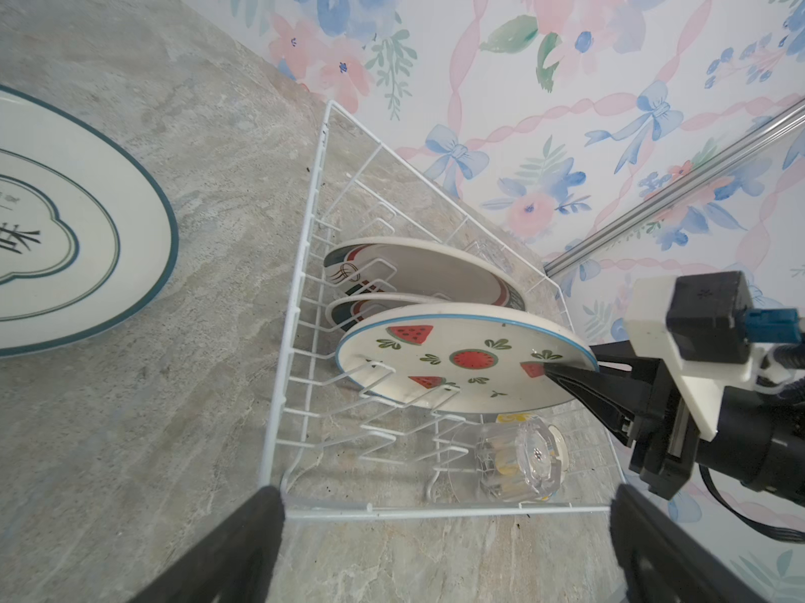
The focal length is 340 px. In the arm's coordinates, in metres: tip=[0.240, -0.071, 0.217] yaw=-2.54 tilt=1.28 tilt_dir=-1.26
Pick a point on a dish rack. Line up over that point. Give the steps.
Dish rack: at (359, 453)
Spot straight below the gripper: (208, 568)
Gap right in the image ≈ 0.094 m
Gap up in the image ≈ 0.086 m
Image right, in the arm's axes = (cos(yaw), sin(yaw)) = (cos(-2.54), sin(-2.54)) = (-0.824, -0.566)
Image up, in the arm's axes = (-sin(yaw), cos(yaw)) = (0.566, -0.824)
Move = gap right · image right + gap up · image up = 0.094 · (-0.824, -0.566) + 0.086 · (0.566, -0.824) = (-0.029, -0.124) m
New position = tip + move = (0.240, -0.071) + (-0.029, -0.124) = (0.211, -0.195) m
Distance to move = √((-0.029)² + (-0.124)²) = 0.127 m
Lined up to begin with (within 0.02 m)? 0.127 ≥ 0.02, so no
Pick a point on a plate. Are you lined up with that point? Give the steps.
Plate: at (480, 348)
Spot straight below the gripper: (208, 568)
Gap right in the image ≈ 0.084 m
Gap up in the image ≈ 0.111 m
Image right, in the arm's axes = (cos(yaw), sin(yaw)) = (cos(-2.54), sin(-2.54)) = (-0.824, -0.566)
Image up, in the arm's axes = (-sin(yaw), cos(yaw)) = (0.566, -0.824)
Move = gap right · image right + gap up · image up = 0.084 · (-0.824, -0.566) + 0.111 · (0.566, -0.824) = (-0.006, -0.139) m
New position = tip + move = (0.240, -0.071) + (-0.006, -0.139) = (0.234, -0.210) m
Distance to move = √((-0.006)² + (-0.139)²) = 0.139 m
Lined up (within 0.02 m)? 0.139 ≥ 0.02, so no
